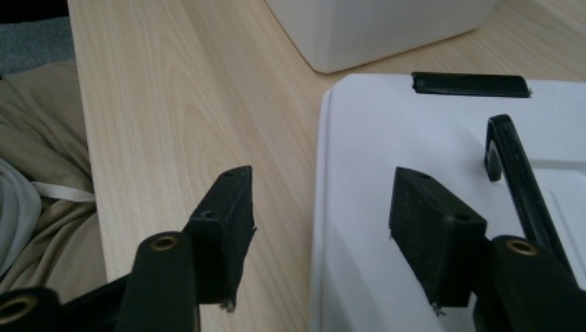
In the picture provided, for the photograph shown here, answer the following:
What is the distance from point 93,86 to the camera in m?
0.22

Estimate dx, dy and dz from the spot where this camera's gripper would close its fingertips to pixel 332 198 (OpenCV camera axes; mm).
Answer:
(11, 7, 37)

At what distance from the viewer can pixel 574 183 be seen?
15.6cm

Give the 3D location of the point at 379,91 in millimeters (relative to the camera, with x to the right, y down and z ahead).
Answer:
(53, -45, 182)

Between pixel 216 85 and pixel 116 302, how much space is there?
183 mm

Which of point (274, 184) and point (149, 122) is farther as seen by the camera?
point (149, 122)

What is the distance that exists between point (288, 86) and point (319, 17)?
0.178 ft

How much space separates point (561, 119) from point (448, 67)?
86 millimetres

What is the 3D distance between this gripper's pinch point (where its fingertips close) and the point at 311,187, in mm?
69

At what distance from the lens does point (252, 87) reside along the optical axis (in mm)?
220

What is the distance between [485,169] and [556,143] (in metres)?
0.05

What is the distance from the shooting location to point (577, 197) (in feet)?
0.50

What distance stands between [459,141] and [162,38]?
23.7 cm

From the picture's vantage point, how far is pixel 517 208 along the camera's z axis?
9.1 cm

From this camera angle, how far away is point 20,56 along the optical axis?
1.09 meters

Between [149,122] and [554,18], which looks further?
[554,18]

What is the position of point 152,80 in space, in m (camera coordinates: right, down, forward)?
(-0.105, -0.065, 0.225)

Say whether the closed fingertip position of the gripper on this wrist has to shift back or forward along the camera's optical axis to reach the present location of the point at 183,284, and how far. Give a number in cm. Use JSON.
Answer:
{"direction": "back", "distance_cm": 5.7}

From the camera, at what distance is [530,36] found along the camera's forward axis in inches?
9.87

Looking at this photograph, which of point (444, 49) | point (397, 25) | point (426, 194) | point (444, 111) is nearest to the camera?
point (426, 194)

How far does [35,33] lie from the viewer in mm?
1140

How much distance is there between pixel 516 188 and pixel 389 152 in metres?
0.07

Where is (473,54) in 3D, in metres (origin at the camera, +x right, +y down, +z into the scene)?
(0.146, -0.090, 0.239)

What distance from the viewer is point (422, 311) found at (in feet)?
0.40

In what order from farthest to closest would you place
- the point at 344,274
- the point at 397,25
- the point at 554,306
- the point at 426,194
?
the point at 397,25
the point at 344,274
the point at 426,194
the point at 554,306

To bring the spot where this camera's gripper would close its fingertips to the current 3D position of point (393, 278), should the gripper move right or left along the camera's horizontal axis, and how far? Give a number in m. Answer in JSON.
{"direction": "right", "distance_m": 0.035}

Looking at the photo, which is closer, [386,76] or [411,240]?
[411,240]
